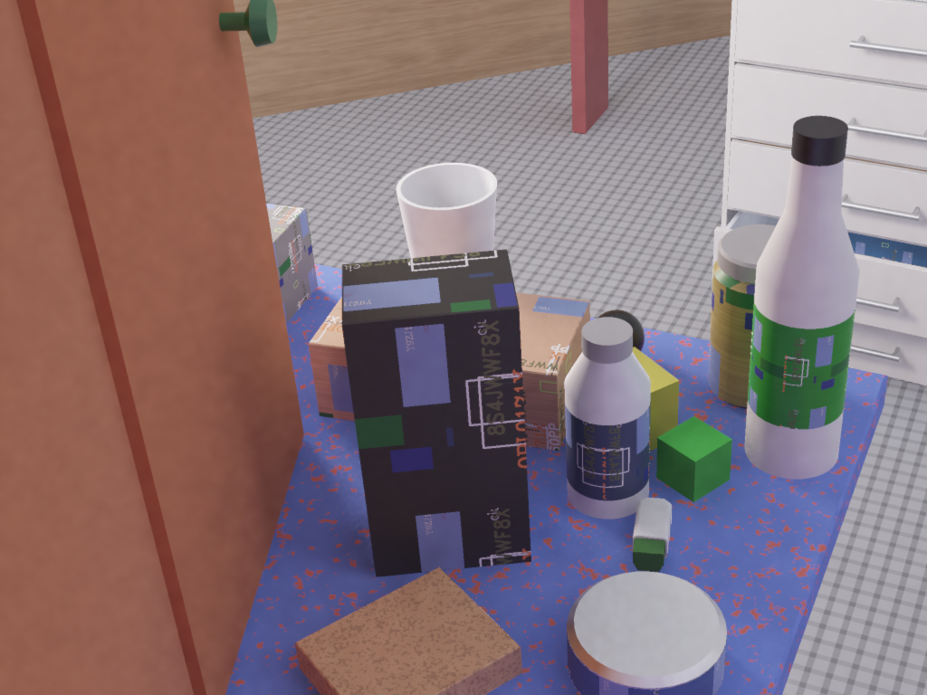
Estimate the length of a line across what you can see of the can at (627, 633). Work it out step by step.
True span ≈ 8.4 cm
Edge pixels: (567, 633), (726, 633)
Apparent span = 726 - 567 = 159 px
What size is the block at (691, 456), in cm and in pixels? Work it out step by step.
True span ≈ 5.3 cm
Edge pixels: (660, 436), (727, 480)
Apparent span = √((727 - 660)² + (480 - 436)²) = 80 px
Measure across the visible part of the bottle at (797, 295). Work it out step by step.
True span ≈ 5.8 cm
Edge pixels: (755, 293), (855, 300)
Apparent span = √((855 - 755)² + (300 - 293)²) = 100 px
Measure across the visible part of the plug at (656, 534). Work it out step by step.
True span ≈ 2.1 cm
Edge pixels: (634, 532), (669, 536)
Apparent span = √((669 - 634)² + (536 - 532)²) = 35 px
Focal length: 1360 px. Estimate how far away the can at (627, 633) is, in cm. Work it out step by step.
Distance = focal length × true span / apparent span = 1360 × 8.4 / 159 = 71.8 cm
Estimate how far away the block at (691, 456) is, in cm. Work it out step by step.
Distance = focal length × true span / apparent span = 1360 × 5.3 / 80 = 90.1 cm
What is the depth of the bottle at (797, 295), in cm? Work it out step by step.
Distance = focal length × true span / apparent span = 1360 × 5.8 / 100 = 78.9 cm
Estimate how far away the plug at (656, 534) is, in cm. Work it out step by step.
Distance = focal length × true span / apparent span = 1360 × 2.1 / 35 = 81.6 cm
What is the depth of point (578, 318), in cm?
92.5
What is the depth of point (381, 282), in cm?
74.7
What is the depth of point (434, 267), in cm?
75.7
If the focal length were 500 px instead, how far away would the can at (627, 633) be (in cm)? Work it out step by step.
Distance = focal length × true span / apparent span = 500 × 8.4 / 159 = 26.4 cm
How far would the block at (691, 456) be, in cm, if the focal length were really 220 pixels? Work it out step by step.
Distance = focal length × true span / apparent span = 220 × 5.3 / 80 = 14.6 cm
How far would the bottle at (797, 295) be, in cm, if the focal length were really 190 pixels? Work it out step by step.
Distance = focal length × true span / apparent span = 190 × 5.8 / 100 = 11.0 cm
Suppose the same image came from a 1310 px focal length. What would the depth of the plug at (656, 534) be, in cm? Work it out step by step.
Distance = focal length × true span / apparent span = 1310 × 2.1 / 35 = 78.6 cm
